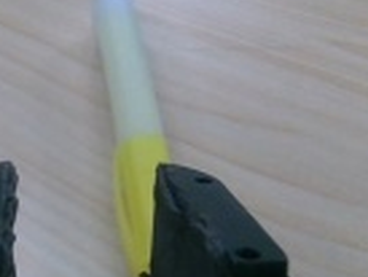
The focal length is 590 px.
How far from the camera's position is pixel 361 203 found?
0.19 m

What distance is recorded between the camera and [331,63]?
22.9 centimetres

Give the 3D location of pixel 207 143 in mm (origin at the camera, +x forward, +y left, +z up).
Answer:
(202, -7, -2)

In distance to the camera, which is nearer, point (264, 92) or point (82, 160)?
point (82, 160)

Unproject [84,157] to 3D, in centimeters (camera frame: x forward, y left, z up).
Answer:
(19.6, 3.3, -0.6)

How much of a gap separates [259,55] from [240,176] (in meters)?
0.06

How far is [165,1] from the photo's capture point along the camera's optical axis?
253mm

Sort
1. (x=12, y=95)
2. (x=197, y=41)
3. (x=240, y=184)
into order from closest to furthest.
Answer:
(x=240, y=184) → (x=12, y=95) → (x=197, y=41)

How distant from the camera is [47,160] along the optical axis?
19.4cm

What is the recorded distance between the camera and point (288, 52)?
232 millimetres

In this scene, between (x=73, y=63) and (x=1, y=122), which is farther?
(x=73, y=63)

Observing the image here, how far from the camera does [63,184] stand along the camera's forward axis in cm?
18.8

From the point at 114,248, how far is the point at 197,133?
0.174 feet

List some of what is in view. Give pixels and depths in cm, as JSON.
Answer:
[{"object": "marker", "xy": [133, 119], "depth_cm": 18.8}]

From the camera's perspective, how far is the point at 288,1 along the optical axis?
0.832 feet

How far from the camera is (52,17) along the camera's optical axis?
24.5cm

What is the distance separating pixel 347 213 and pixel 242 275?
119 mm

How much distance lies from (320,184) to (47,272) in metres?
0.09
